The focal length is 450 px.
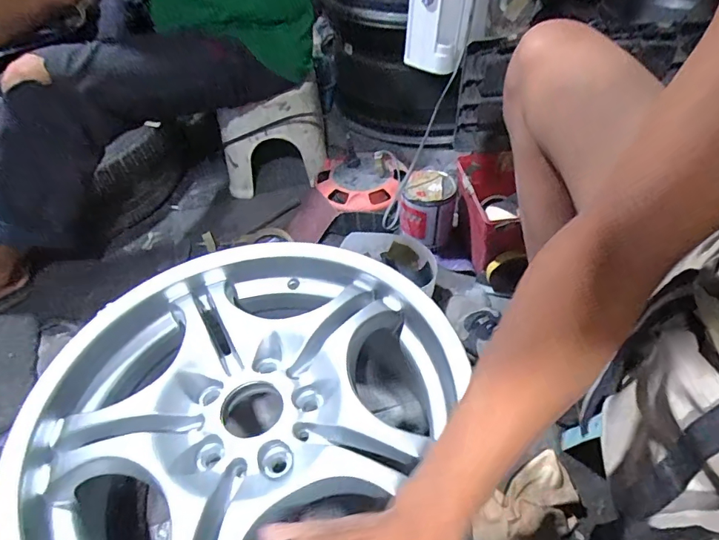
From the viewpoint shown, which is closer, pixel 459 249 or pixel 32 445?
pixel 32 445

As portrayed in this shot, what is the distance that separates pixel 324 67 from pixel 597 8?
91.2cm

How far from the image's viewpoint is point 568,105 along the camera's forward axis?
1.589 ft

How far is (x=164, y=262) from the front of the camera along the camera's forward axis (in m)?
0.95

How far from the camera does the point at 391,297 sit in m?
0.58

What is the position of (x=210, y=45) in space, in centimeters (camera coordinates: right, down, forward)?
(-24.7, -37.2, 75.3)

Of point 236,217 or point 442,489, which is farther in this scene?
point 236,217

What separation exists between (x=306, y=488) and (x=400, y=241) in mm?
480

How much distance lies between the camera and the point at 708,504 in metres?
0.31

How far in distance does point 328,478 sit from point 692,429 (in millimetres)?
286

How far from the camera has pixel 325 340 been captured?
0.53 meters

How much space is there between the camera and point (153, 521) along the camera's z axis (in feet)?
1.90

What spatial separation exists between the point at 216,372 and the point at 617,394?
412 millimetres

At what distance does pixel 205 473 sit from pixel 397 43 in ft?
2.99

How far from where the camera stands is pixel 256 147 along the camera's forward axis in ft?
3.12

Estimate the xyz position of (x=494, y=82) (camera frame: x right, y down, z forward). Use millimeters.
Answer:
(231, -319, 775)

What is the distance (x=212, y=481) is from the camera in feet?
1.43

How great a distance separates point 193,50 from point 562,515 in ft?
2.85

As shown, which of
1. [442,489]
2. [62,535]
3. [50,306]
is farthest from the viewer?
[50,306]

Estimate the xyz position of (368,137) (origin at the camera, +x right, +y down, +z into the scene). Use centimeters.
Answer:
(2.4, -34.0, 116.7)

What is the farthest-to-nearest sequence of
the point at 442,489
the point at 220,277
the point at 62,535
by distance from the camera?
the point at 220,277
the point at 62,535
the point at 442,489

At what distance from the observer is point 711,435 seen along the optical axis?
0.28 meters

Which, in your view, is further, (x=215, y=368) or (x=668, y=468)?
(x=215, y=368)
